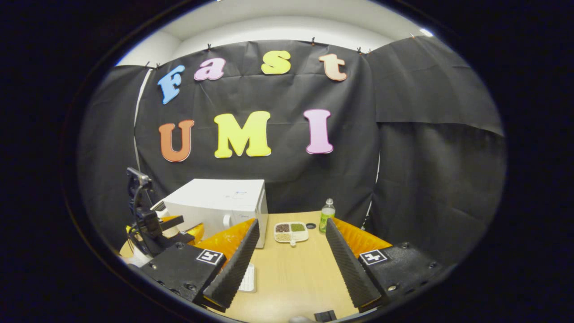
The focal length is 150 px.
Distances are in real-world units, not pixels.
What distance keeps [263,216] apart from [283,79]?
87.9 cm

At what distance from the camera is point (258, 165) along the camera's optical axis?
2.824ft

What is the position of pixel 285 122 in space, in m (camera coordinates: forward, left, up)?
(0.819, 0.015, 0.289)

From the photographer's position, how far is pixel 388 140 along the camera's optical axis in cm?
72.0

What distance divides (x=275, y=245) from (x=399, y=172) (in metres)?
0.801

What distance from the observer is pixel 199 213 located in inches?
17.50

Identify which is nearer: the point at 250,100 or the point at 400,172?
the point at 400,172

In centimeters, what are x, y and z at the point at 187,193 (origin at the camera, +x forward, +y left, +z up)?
(54.3, 47.5, -15.2)

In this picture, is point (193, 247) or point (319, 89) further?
point (319, 89)

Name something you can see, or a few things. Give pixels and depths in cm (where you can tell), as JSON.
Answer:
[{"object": "microwave", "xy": [219, 204], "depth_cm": 46.3}, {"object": "table", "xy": [296, 282]}]

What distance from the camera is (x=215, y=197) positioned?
0.524 metres

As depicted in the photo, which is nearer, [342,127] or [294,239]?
[294,239]

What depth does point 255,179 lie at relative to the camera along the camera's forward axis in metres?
0.872

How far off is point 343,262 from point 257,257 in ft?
1.804

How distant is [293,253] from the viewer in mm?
498

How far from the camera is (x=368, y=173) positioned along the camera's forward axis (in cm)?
87.1

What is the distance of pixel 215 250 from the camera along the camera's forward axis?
78 millimetres

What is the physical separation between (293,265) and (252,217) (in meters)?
0.276
